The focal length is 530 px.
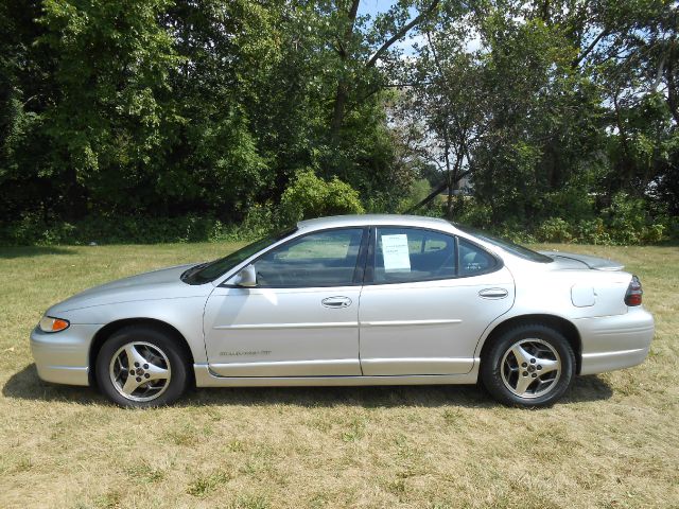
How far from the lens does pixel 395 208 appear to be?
58.5 ft

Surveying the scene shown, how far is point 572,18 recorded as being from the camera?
57.2ft

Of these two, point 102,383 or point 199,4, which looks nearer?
point 102,383

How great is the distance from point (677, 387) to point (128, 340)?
4492 millimetres

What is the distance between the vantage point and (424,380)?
406 centimetres

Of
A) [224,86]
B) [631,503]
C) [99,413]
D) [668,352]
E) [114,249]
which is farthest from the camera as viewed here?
[224,86]

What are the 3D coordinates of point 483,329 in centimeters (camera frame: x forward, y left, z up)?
(396, -107, -56)

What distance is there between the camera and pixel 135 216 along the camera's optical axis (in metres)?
16.3

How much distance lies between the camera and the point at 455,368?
402 cm

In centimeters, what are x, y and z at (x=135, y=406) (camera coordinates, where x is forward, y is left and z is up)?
(400, 153, -114)

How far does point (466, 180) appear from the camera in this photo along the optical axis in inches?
675

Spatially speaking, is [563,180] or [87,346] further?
[563,180]

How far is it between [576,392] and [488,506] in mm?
1940

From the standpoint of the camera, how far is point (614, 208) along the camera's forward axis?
1577 cm

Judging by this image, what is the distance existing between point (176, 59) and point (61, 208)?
21.0 feet

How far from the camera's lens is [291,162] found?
17266mm

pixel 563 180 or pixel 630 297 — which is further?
pixel 563 180

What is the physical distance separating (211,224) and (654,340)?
514 inches

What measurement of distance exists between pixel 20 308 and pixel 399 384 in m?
5.54

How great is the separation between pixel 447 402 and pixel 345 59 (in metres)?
15.7

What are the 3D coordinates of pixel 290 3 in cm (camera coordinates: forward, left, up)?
(1664, 154, 782)

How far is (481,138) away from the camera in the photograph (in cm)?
1630

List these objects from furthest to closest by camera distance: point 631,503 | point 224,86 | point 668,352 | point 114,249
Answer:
point 224,86 > point 114,249 > point 668,352 > point 631,503
